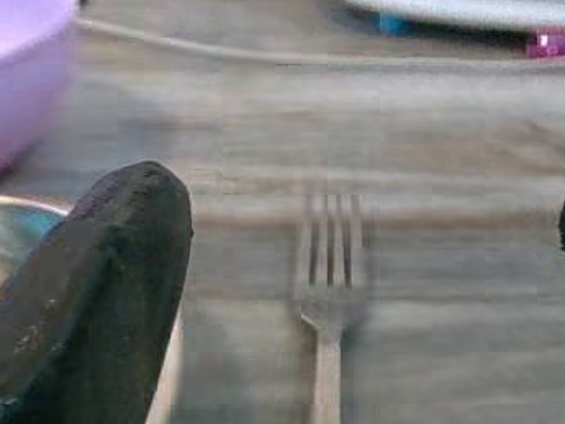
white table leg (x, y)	Not in the image
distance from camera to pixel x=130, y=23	39.4 cm
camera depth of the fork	17.7 cm
